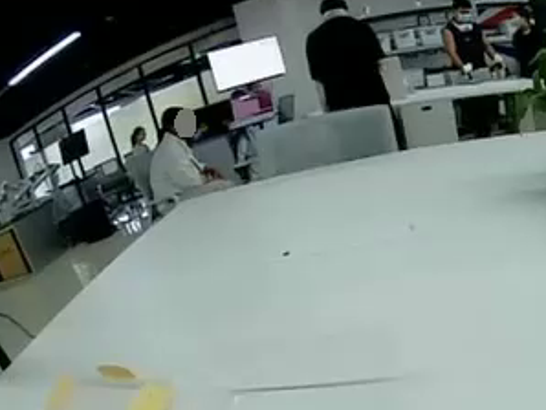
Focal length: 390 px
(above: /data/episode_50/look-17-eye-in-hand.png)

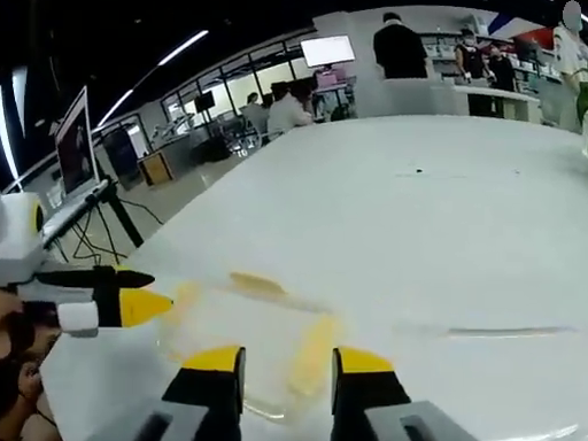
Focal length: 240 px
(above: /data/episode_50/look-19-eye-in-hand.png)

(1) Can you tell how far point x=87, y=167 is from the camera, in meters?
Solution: 0.390 metres
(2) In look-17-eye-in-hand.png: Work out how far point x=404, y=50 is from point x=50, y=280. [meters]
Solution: 4.252 metres
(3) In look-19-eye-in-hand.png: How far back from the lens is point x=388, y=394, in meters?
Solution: 0.062 metres
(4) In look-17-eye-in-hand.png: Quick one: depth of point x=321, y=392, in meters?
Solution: 0.315 metres
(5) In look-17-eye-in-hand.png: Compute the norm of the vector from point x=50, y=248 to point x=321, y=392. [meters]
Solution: 4.656 metres
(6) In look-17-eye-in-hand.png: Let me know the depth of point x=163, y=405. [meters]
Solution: 0.354 metres
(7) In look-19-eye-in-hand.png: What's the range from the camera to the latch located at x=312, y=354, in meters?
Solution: 0.164 metres
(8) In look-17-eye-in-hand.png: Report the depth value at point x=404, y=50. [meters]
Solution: 3.716 metres
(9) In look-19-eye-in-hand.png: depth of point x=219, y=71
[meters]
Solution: 3.917 metres
